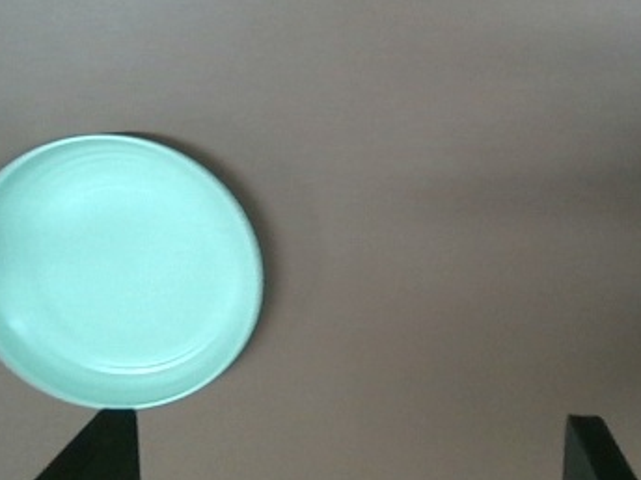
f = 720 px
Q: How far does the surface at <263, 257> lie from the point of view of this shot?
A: approx. 53 cm
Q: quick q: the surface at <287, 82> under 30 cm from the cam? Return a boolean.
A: false
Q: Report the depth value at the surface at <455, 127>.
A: approx. 49 cm
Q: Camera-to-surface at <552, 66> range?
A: approx. 48 cm
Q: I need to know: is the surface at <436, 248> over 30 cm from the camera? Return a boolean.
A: true
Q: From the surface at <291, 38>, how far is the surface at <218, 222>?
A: approx. 14 cm
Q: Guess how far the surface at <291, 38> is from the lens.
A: approx. 48 cm
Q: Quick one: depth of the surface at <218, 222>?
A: approx. 51 cm
